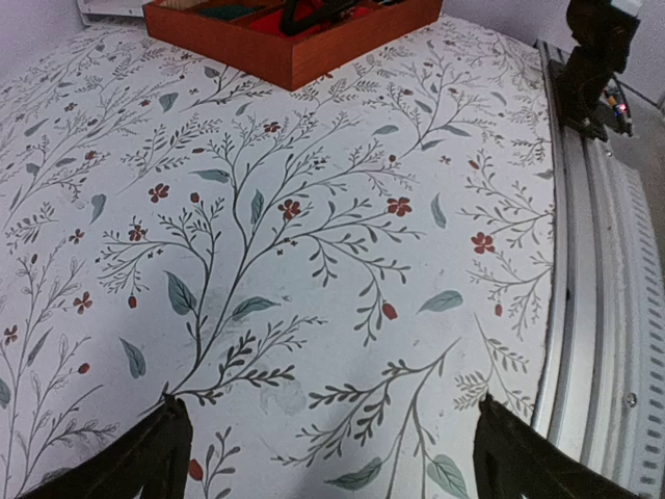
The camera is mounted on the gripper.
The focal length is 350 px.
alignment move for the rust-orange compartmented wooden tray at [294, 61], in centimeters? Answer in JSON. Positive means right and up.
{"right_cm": -3, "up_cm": 11}
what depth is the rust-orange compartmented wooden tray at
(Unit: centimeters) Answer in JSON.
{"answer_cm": 28}
